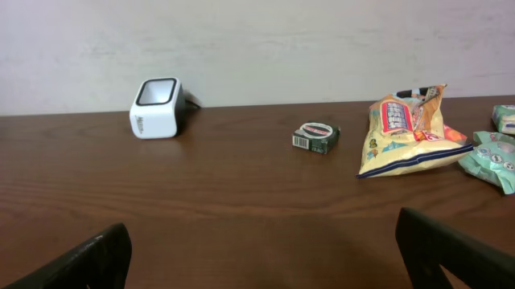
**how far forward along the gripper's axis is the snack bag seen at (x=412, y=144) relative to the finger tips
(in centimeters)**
approximately 24.7cm

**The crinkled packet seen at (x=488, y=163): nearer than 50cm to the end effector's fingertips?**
yes

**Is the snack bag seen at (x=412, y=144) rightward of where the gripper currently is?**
yes

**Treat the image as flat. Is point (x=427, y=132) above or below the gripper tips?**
above

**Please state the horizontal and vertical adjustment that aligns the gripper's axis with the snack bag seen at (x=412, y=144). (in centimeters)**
right: 21.0cm and down: 7.5cm

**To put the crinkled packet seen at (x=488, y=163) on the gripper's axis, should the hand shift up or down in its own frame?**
down

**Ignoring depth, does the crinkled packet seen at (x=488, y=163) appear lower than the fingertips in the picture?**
no

